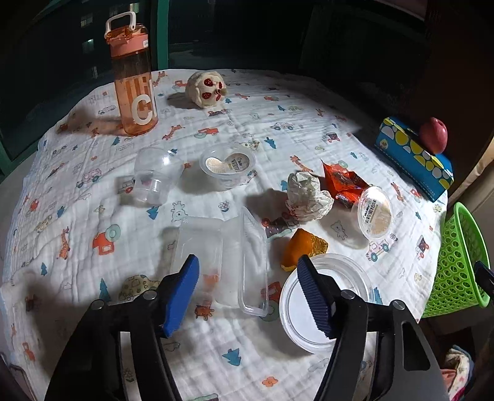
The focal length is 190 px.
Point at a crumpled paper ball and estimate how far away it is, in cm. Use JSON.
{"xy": [306, 197], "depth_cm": 18.4}
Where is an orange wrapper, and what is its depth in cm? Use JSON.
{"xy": [343, 183], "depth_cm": 23.4}
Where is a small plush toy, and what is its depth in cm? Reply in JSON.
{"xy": [207, 89], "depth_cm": 32.4}
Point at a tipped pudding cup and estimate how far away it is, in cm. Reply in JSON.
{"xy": [374, 213], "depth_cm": 20.3}
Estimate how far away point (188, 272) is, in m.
0.096
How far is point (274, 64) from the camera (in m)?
0.589
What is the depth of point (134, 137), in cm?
29.1
